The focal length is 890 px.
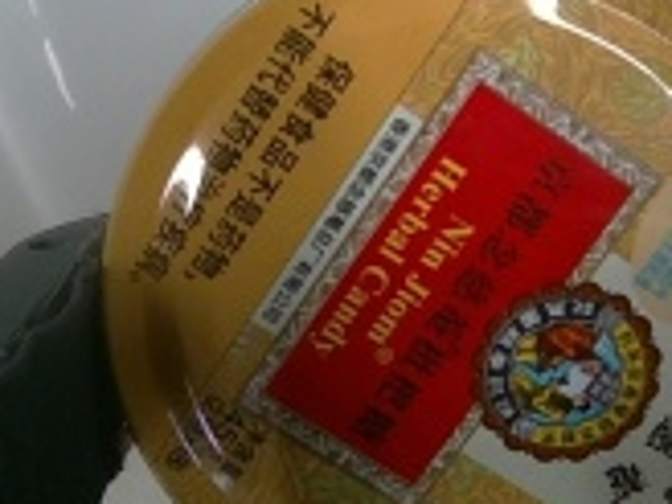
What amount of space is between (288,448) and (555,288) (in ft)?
0.096

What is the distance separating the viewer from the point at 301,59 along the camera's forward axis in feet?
0.252

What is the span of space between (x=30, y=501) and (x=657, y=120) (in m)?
0.061

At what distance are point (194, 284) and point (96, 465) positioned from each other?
0.78 inches

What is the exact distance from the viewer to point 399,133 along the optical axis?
77 millimetres

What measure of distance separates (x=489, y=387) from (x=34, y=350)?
0.131ft

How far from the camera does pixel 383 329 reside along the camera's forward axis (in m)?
0.082

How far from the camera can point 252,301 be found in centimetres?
8.2

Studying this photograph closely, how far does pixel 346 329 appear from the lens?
8.2cm

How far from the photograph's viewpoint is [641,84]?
7.5 cm

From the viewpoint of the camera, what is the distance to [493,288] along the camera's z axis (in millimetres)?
80

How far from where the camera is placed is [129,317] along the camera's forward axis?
85 millimetres

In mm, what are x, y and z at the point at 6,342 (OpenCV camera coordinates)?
(-26, 7, 72)

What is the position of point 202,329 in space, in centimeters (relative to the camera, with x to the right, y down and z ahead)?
(-1.2, 0.7, 8.4)

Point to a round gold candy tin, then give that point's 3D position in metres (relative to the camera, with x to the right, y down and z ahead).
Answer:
(465, 280), at (0.012, 0.003, 0.080)
